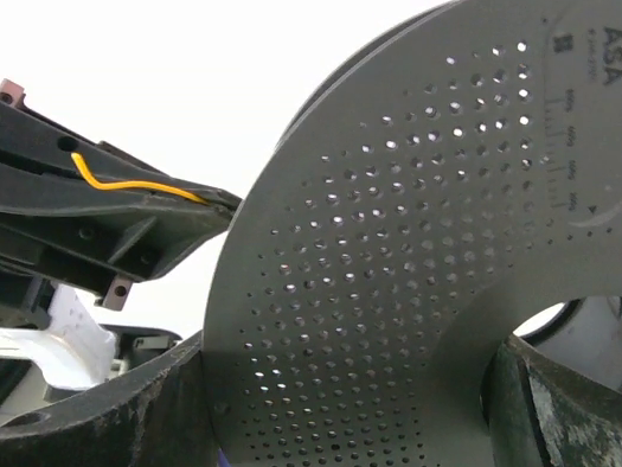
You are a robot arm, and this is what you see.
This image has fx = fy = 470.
Q: Where is the black perforated plastic spool located at 538,148 left-right relative to the gripper fingers, and how far? (Unit: inches)
A: 1.5 inches right.
